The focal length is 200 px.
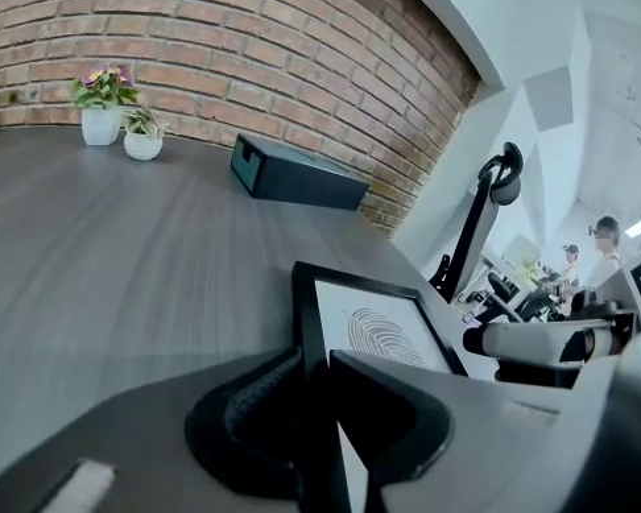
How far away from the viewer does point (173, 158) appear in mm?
276

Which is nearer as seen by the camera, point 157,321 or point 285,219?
point 157,321

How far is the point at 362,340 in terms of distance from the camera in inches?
5.48

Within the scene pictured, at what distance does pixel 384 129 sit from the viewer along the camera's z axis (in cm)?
59.0

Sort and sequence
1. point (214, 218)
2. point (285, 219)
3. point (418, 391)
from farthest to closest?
point (285, 219)
point (214, 218)
point (418, 391)

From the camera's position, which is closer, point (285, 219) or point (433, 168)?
point (285, 219)

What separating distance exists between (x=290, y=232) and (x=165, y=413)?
8.03 inches

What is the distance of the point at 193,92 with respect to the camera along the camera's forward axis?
342 mm

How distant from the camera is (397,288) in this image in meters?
0.20

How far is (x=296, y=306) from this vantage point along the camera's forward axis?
13.8cm

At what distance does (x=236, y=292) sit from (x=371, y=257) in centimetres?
19.1

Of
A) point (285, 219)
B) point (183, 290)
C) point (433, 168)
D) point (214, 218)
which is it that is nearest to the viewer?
point (183, 290)

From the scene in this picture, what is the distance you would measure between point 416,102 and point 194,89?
680mm

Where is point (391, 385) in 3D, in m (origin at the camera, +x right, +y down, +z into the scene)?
(0.028, 0.051, 0.069)

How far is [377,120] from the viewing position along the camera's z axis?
56.0 cm

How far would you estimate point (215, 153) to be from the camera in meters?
0.39

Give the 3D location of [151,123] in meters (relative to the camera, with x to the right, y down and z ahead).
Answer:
(-0.242, -0.193, 0.199)

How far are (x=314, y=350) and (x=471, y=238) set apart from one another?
1.766 feet

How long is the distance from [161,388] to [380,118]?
75.7 cm

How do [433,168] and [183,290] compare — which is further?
[433,168]

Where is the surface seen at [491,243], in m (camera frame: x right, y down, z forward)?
(1.452, -0.110, 1.408)

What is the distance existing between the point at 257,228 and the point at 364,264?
13.7cm

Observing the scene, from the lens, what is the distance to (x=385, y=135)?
604 mm
